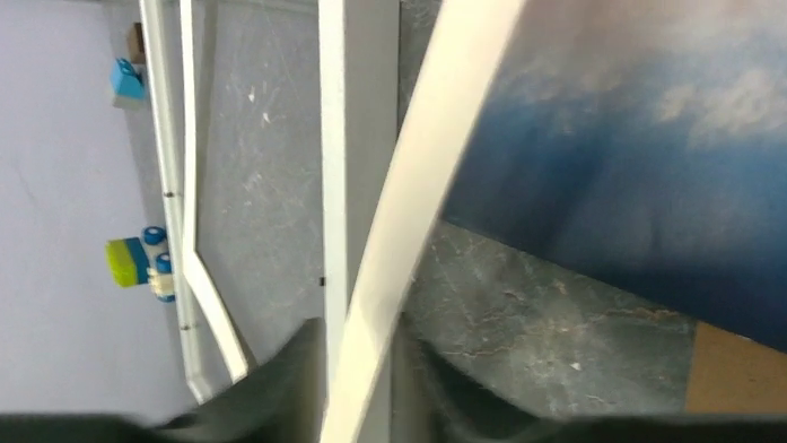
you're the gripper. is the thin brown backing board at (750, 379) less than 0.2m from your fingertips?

Yes.

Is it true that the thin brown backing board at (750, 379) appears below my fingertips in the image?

Yes.

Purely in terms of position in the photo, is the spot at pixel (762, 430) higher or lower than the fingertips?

Lower.

